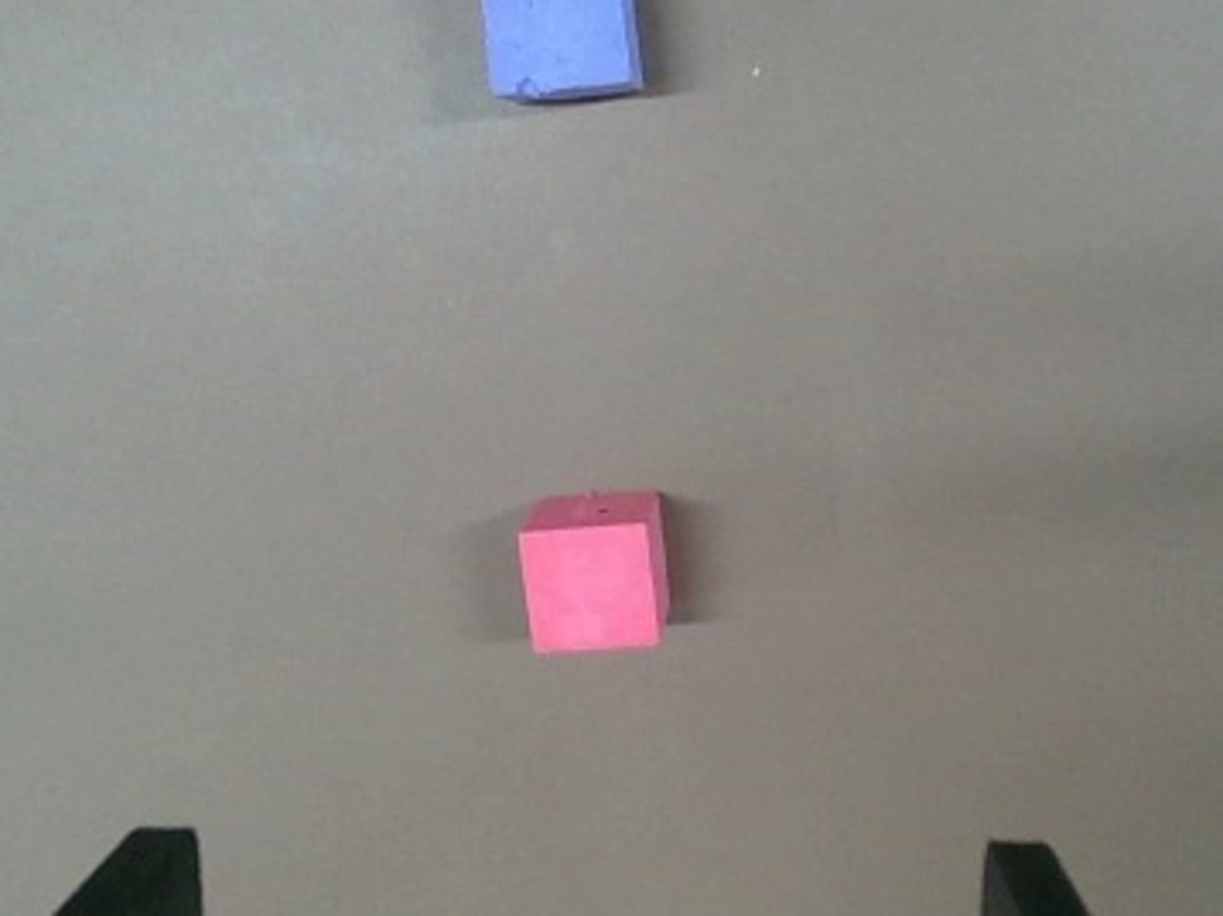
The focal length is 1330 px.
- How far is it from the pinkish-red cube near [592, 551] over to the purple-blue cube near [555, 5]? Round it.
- around 9 inches
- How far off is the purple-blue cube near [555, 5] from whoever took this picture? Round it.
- around 22 inches
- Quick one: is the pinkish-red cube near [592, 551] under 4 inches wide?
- yes
